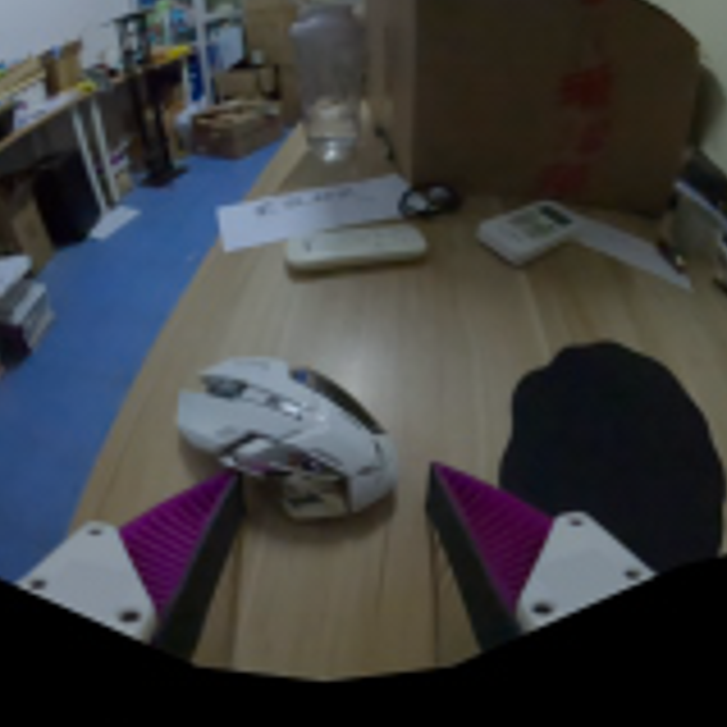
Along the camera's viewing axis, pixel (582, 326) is 28.9 cm out.
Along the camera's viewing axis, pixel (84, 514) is 18.0 cm out.
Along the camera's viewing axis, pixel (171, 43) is 200.9 cm out.
